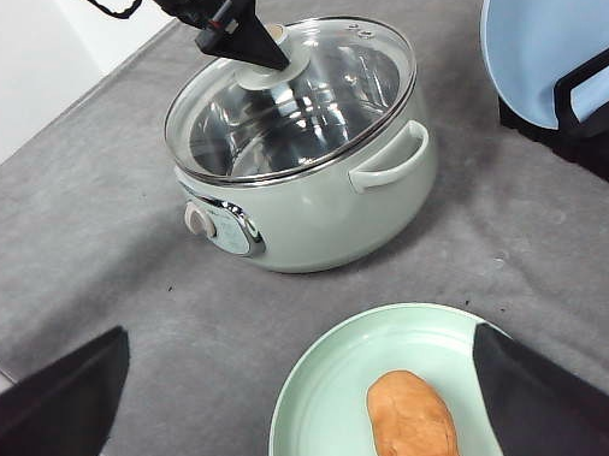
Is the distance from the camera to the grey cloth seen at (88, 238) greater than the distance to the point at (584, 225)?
Yes

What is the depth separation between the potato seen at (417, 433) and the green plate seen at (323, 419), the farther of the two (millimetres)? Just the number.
74

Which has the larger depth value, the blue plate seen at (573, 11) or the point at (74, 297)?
point at (74, 297)

